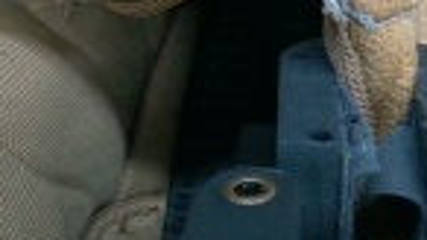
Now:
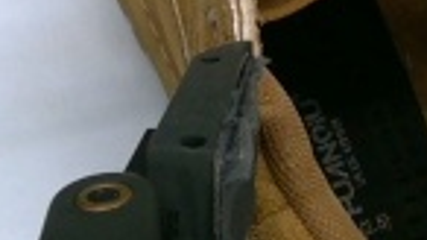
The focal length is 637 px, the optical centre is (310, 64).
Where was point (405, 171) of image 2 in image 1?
out of view
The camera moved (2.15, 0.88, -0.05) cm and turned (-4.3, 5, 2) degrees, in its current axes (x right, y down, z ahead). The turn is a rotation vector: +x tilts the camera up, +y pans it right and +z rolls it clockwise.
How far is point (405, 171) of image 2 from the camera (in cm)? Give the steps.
In image 1: out of view, so can't triangulate
Estimated depth ≈ 21.7 cm
